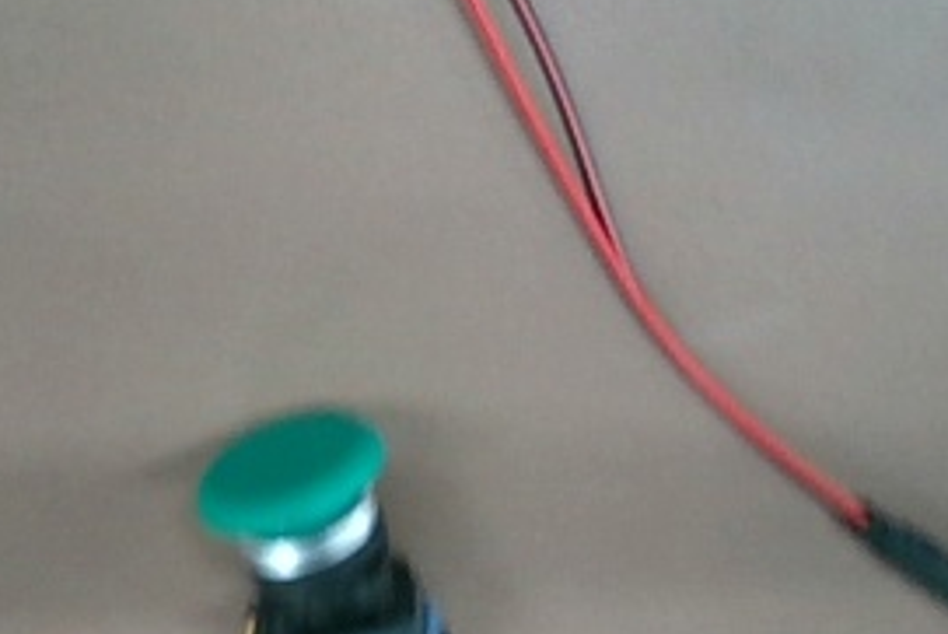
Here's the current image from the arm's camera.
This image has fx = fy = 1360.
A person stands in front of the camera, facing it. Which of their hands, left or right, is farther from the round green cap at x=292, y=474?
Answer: left
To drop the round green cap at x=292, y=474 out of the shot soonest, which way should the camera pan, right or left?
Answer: right
